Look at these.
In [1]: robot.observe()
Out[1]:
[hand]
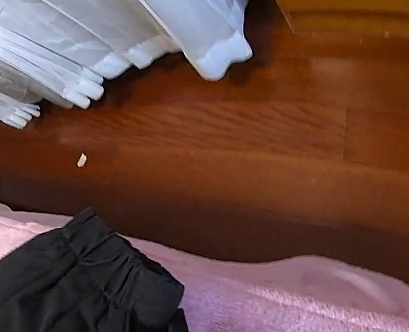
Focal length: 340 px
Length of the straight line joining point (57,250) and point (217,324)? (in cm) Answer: 8 cm
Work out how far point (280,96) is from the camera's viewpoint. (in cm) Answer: 72 cm
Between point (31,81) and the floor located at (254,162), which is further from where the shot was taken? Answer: point (31,81)
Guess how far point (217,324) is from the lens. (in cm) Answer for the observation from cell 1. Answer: 12 cm
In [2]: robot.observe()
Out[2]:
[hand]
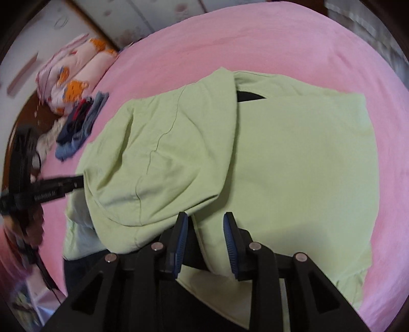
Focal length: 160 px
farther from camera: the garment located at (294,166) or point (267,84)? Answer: point (267,84)
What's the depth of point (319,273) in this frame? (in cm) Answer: 5 cm
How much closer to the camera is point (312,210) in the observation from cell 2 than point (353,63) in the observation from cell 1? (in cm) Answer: 55 cm
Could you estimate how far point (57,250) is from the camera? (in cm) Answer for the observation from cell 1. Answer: 14 cm
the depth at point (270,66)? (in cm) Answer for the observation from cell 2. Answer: 21 cm
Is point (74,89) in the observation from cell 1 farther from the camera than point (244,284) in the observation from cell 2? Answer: yep
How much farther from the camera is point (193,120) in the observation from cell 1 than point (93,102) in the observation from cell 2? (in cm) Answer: 38 cm
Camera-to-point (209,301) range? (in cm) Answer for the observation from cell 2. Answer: 12 cm
